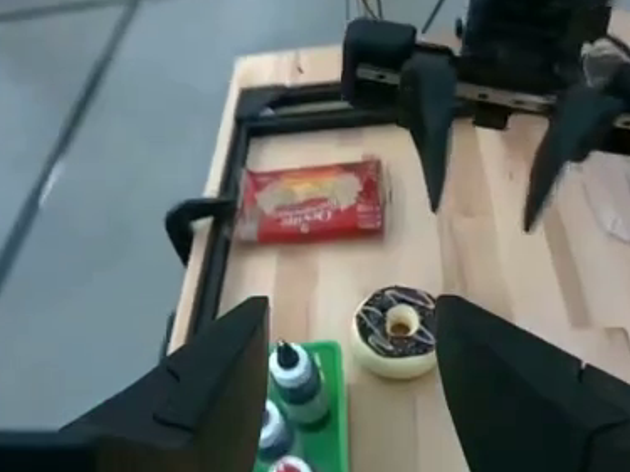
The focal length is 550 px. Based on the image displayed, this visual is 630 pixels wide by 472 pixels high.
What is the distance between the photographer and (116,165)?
2000 mm

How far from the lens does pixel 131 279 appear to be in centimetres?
165.7

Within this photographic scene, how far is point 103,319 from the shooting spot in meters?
1.581

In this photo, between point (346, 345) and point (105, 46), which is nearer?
point (346, 345)

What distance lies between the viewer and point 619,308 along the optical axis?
1.535 feet

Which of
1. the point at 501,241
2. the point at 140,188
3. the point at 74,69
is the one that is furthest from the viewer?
the point at 74,69

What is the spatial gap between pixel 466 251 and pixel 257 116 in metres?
0.313

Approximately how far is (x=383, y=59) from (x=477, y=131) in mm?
354

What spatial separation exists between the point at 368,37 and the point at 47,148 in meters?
2.161

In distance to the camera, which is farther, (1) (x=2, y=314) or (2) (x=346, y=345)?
(1) (x=2, y=314)

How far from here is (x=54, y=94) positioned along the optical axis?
2.384 meters

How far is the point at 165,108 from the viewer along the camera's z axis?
217.7 centimetres

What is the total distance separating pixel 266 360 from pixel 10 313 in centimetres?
182.7

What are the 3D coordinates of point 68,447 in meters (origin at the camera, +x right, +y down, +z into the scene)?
(-0.016, 0.014, 0.035)

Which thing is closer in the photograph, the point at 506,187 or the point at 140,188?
the point at 506,187

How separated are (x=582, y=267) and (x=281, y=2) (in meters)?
2.378

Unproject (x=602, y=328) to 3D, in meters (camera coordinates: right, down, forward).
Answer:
(0.240, 0.077, 0.460)

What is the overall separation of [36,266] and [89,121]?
2.378ft

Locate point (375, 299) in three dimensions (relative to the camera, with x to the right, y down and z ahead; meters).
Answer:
(0.053, 0.055, 0.480)

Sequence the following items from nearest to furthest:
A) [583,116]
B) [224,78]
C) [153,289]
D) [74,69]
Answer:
[583,116], [153,289], [224,78], [74,69]

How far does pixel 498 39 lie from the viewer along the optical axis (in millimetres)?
298

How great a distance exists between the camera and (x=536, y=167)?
0.293 metres

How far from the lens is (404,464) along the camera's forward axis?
41.9 centimetres
